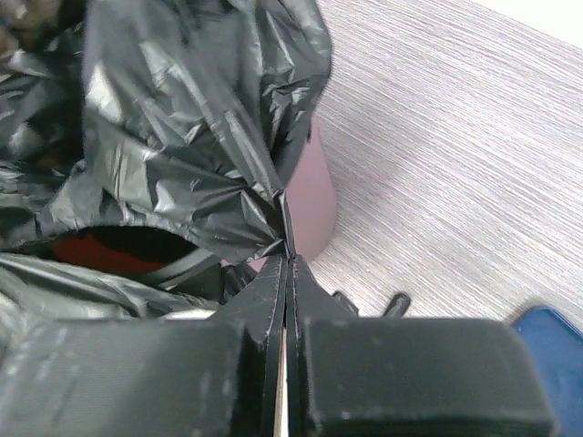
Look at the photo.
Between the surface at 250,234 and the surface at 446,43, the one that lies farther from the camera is the surface at 446,43.
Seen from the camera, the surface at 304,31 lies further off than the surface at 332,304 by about 0.05 m.
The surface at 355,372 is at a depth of 0.03 m.
